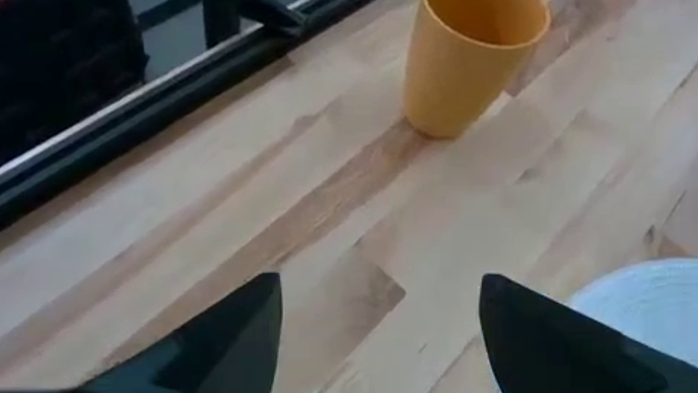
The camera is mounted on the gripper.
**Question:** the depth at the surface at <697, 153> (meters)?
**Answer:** 0.393 meters

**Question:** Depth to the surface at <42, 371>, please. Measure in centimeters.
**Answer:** 24.8 centimeters

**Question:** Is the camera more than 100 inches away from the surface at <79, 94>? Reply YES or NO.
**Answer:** NO

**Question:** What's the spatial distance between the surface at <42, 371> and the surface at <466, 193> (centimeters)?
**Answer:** 28.0 centimeters

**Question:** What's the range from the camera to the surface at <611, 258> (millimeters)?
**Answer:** 332 millimeters

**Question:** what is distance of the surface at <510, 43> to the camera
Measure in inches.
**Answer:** 12.8 inches

